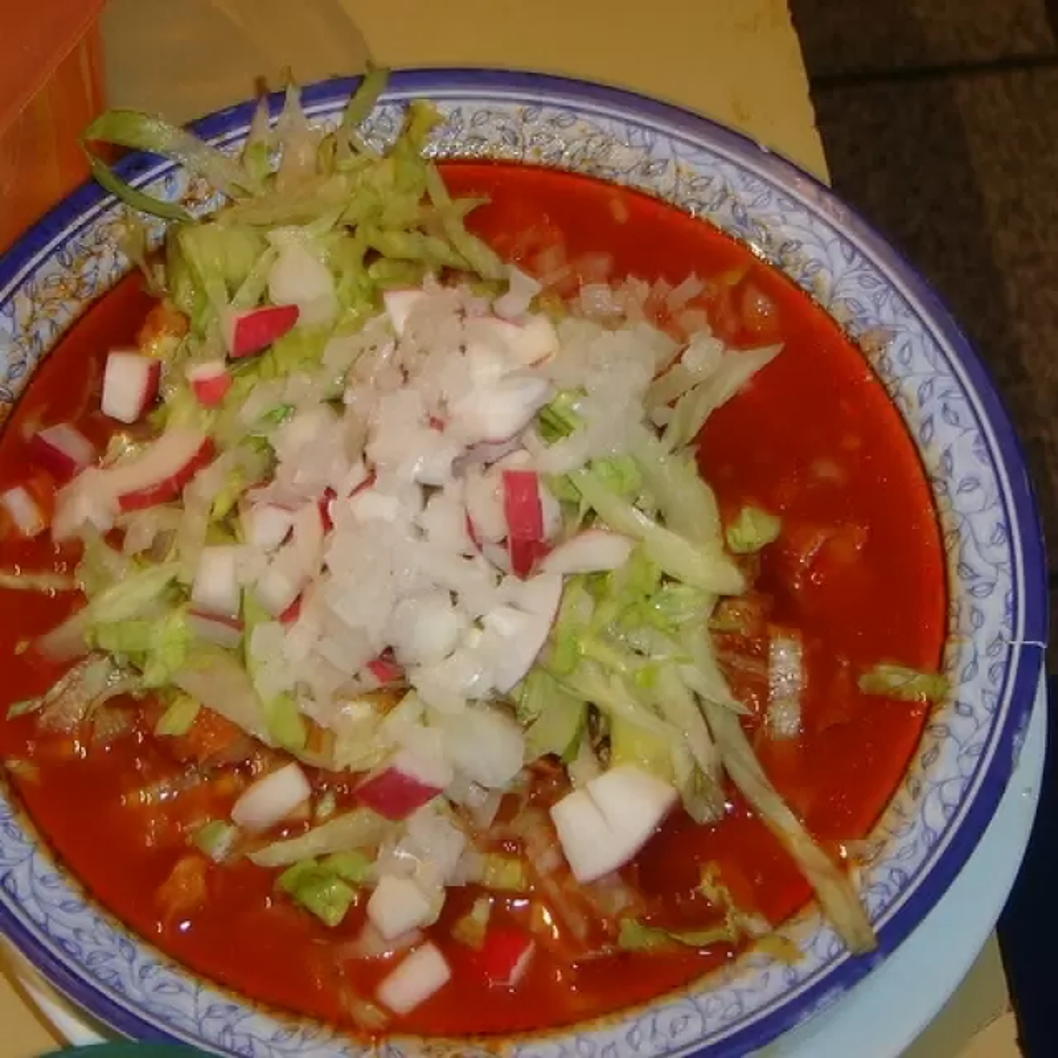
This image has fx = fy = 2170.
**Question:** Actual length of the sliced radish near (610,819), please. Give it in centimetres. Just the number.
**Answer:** 2.6

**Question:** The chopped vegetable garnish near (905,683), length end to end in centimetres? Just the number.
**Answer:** 1.9

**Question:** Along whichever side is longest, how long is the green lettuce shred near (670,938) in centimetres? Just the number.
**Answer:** 2.5

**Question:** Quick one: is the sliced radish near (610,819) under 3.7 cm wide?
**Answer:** yep

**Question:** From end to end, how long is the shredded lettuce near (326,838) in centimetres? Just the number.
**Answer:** 3.1

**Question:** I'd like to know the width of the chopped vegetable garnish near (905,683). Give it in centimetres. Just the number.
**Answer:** 0.7

